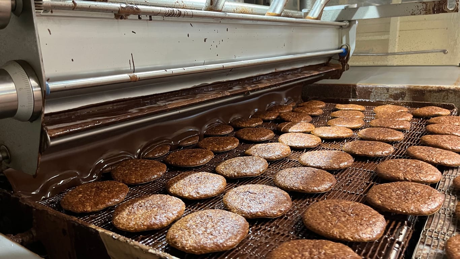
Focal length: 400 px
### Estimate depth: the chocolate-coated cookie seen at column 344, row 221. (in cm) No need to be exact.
41cm

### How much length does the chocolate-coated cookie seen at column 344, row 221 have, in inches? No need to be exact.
3in

